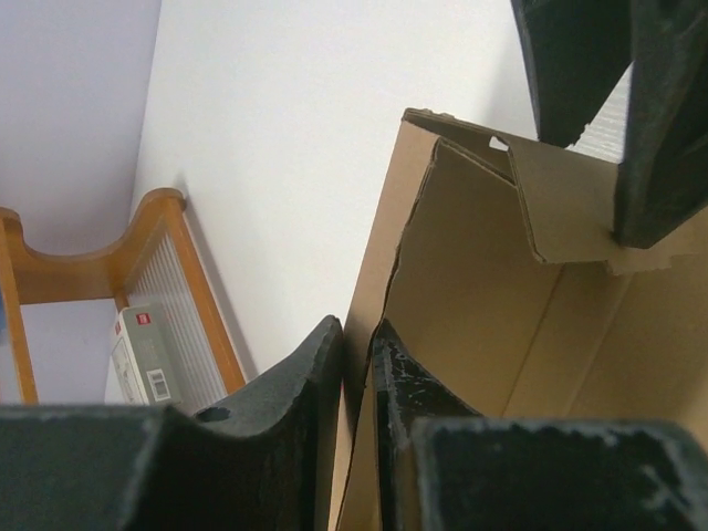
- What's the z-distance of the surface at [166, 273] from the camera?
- About 513 mm from the camera.
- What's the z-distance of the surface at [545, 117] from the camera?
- About 150 mm from the camera.
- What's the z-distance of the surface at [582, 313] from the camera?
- About 219 mm from the camera.
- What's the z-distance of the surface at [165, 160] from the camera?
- About 531 mm from the camera.
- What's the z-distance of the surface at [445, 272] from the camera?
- About 157 mm from the camera.
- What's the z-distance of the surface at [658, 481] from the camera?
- About 30 mm from the camera.
